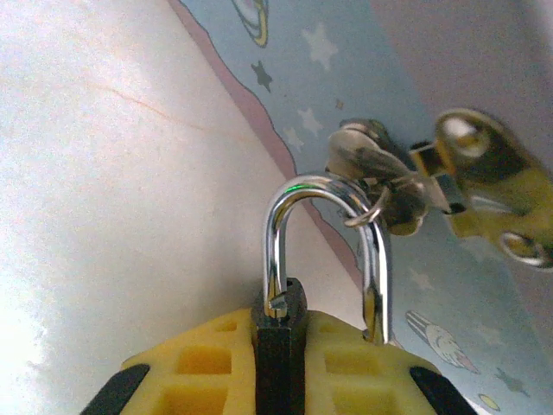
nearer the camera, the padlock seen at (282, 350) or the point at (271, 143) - the padlock seen at (282, 350)
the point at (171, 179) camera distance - 9 cm
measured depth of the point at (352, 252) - 10 cm
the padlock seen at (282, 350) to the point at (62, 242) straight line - 6 cm
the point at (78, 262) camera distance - 8 cm
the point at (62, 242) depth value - 8 cm
